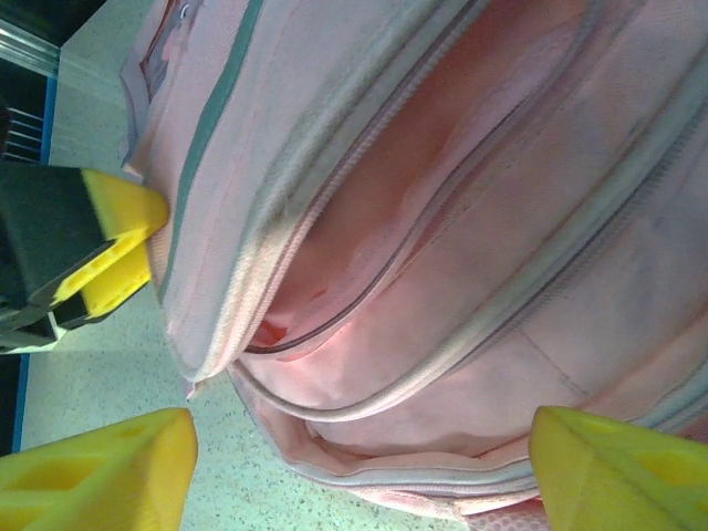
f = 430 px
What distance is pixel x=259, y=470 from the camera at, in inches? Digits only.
11.8

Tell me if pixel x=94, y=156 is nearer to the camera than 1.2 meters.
yes

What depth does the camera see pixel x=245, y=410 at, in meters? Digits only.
0.316

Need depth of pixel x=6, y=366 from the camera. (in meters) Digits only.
0.623

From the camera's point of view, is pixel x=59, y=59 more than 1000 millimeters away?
no

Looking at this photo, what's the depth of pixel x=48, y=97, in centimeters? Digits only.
68.2

